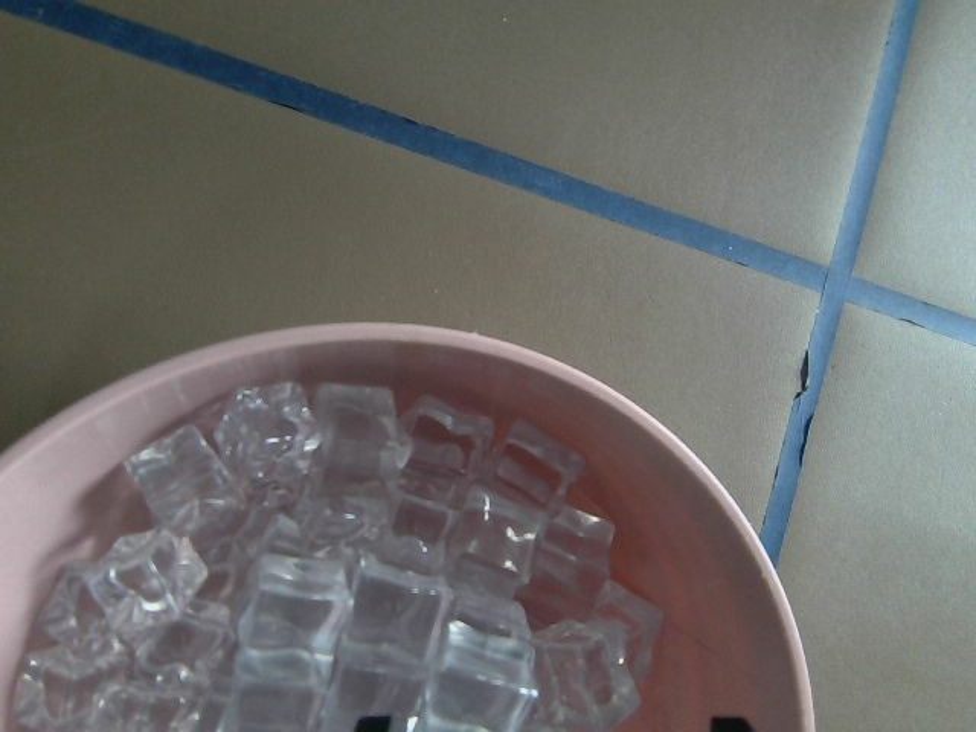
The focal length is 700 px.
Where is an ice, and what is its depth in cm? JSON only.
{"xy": [150, 572], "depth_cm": 17.3}
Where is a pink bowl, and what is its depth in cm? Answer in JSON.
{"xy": [690, 552], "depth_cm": 18.1}
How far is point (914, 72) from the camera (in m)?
0.279
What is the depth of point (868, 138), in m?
0.275
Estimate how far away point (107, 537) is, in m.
0.184
